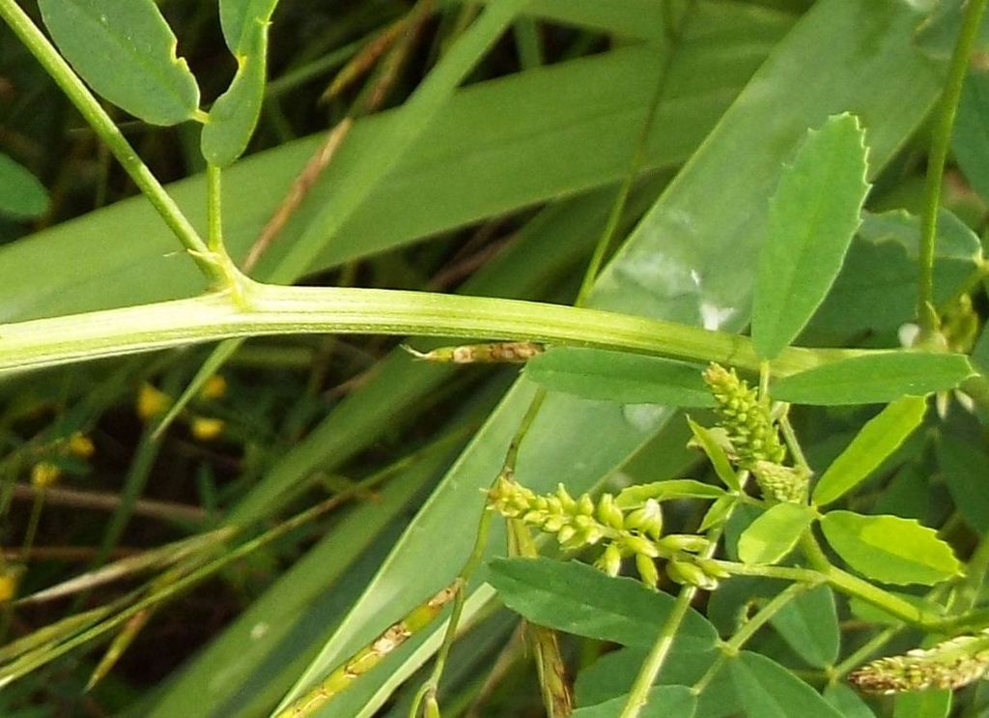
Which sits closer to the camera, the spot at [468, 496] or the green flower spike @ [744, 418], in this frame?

green flower spike @ [744, 418]

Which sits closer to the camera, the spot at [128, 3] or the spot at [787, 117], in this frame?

spot at [128, 3]

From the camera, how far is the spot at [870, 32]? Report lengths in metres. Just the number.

0.209

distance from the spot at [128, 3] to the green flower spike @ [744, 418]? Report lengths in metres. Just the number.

0.067

